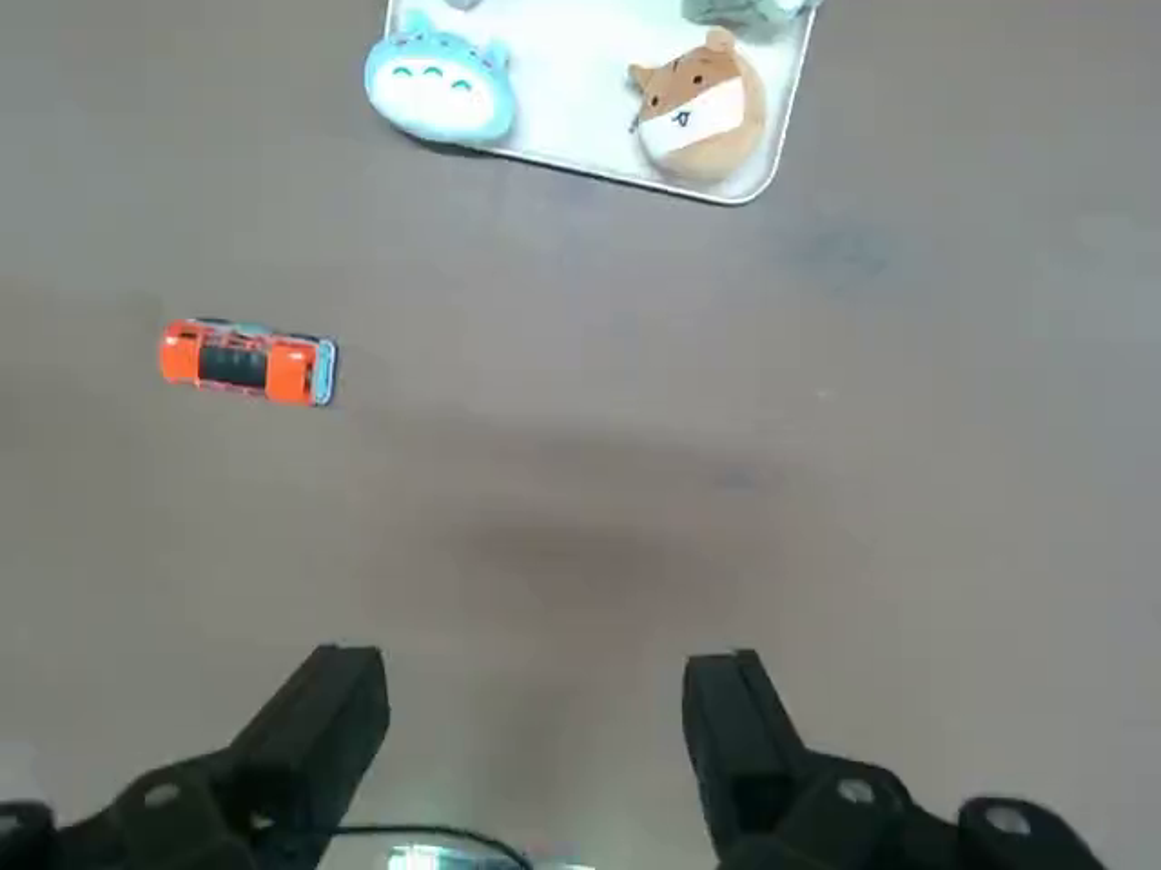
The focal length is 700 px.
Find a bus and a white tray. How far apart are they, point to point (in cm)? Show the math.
Bus: at (247, 359), depth ≈ 50.9 cm
White tray: at (599, 129), depth ≈ 53.4 cm
Difference across the image ≈ 31.3 cm
Depth difference = 53.4 - 50.9 = 2.5 cm
Distance = sqrt(difference across the image^2 + depth difference^2) = sqrt(31.3^2 + 2.5^2) = 31.4 cm
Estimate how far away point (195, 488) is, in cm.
58.5
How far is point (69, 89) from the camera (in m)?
0.523
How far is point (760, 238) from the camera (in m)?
0.552
